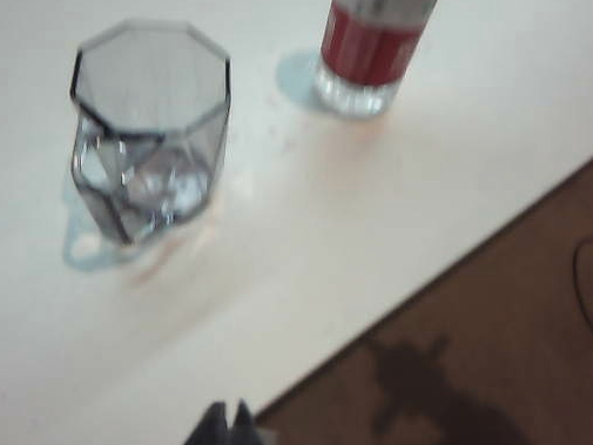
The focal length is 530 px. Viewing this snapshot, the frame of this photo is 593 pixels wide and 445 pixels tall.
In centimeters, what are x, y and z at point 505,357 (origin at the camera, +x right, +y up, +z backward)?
(39.5, -25.5, -103.1)

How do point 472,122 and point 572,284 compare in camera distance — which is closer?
point 472,122

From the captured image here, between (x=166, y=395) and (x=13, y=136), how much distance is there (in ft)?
0.666

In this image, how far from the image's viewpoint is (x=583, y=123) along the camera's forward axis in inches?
17.17

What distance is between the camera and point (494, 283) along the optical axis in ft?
3.634

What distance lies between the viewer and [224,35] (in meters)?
0.430

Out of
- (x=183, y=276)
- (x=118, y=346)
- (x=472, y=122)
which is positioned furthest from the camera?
(x=472, y=122)

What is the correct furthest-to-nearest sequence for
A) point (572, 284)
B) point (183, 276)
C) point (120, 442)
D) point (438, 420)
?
point (572, 284) > point (438, 420) > point (183, 276) > point (120, 442)

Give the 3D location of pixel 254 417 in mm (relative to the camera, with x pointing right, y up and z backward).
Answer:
(-23, -104, -288)

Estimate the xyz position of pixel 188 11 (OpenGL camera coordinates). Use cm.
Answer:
(-9.0, 17.6, -43.8)

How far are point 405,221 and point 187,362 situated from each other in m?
0.170

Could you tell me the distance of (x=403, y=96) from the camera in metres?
0.423

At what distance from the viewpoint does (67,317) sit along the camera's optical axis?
298 mm

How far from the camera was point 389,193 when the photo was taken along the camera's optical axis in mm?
373

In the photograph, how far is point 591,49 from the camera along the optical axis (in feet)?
1.602

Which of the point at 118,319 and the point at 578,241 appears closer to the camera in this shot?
the point at 118,319

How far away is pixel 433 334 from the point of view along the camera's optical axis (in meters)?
1.030

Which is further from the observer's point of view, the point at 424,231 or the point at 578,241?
the point at 578,241

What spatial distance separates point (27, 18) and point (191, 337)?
0.952 feet

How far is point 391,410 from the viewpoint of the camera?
3.103 ft

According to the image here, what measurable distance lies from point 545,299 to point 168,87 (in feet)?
3.315

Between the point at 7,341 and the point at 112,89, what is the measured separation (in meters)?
0.148
